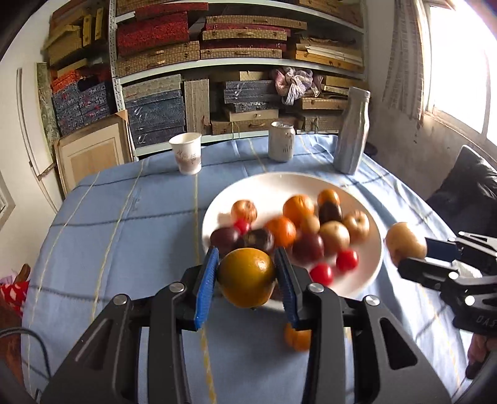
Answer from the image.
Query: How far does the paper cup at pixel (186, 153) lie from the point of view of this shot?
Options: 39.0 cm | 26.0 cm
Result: 39.0 cm
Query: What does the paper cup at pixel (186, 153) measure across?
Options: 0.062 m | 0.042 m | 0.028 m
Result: 0.062 m
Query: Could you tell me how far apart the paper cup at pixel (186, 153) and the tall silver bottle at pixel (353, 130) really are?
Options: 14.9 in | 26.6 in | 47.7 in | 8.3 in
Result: 14.9 in
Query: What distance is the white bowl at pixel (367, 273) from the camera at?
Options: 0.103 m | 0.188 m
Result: 0.188 m
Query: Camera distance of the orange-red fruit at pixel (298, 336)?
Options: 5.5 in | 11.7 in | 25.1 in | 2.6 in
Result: 5.5 in
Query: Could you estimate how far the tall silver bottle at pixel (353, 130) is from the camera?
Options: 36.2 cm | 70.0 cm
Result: 36.2 cm
